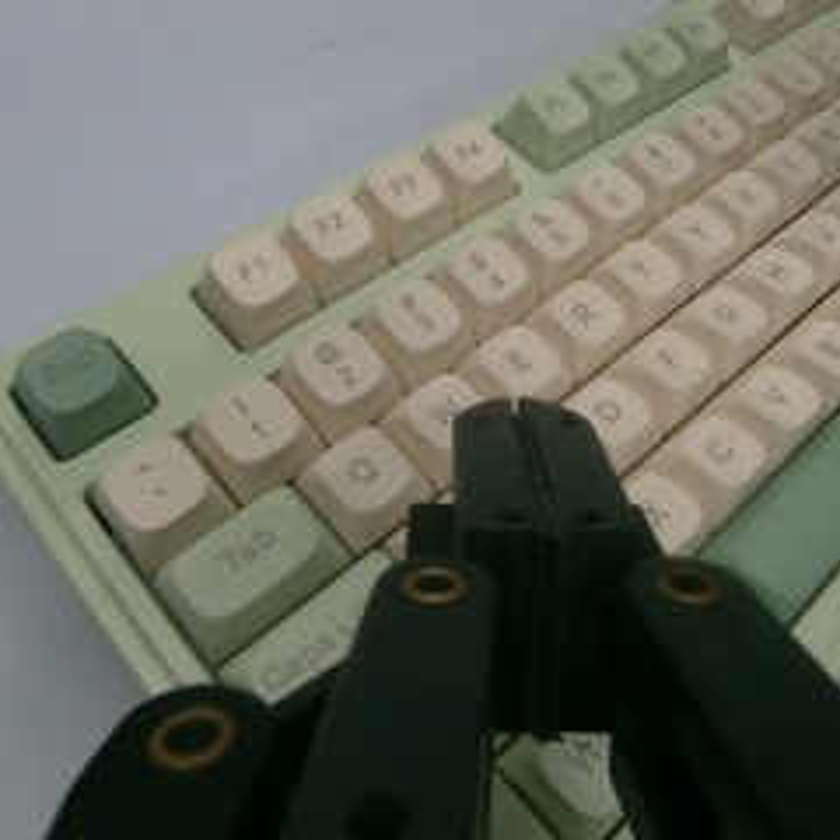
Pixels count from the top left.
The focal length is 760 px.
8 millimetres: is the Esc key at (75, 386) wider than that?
yes
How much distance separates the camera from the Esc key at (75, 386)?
12.9 centimetres
